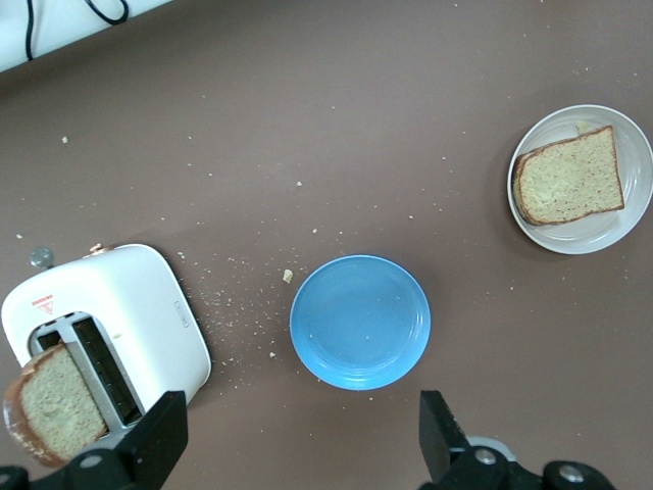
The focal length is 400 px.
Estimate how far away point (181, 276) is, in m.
0.57
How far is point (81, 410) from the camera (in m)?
0.41
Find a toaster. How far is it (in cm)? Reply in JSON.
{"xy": [114, 303], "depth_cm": 41.6}
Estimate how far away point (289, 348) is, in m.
0.58
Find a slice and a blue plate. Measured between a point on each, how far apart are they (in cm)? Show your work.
Slice: at (565, 181), depth: about 52.4 cm
Blue plate: at (359, 315), depth: about 56.9 cm
Offset in the image plane: about 33.0 cm
Depth offset = 56.9 - 52.4 = 4.5 cm
Total distance = sqrt(offset in the image plane^2 + depth offset^2) = sqrt(33.0^2 + 4.5^2) = 33.3 cm
